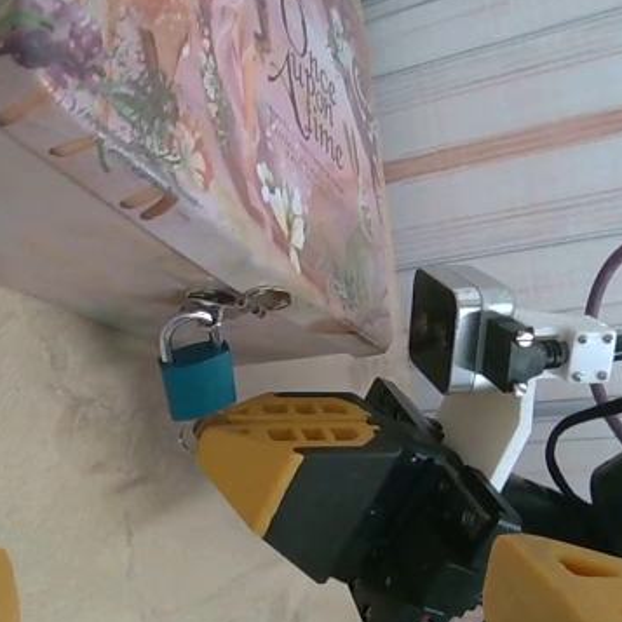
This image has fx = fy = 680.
### Report the distance the pink illustrated tin at [124, 82] lies ahead of the fingertips along the gripper's heading. Answer in centimetres. Roughly is fine.
I'd say 8 cm.

### how far ahead of the gripper tips is the small blue padlock at [201, 377] along its axis
Answer in centimetres. Roughly is fine.
It's 13 cm.

### Hey, is the hand aimed at the small blue padlock at [201, 377] to within about 2 cm?
no

### Gripper needs to face the pink illustrated tin at [124, 82]. What's the shift across and up/down? Answer in centimetres. Roughly is fine.
2 cm to the left and 5 cm up.

